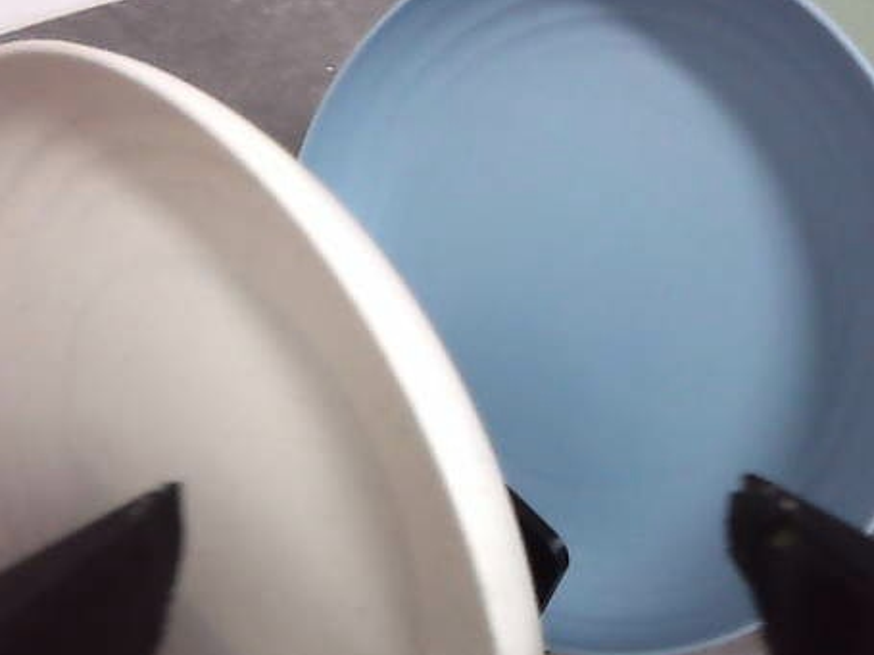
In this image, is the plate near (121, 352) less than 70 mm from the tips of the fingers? no
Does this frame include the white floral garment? no
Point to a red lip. not in the image
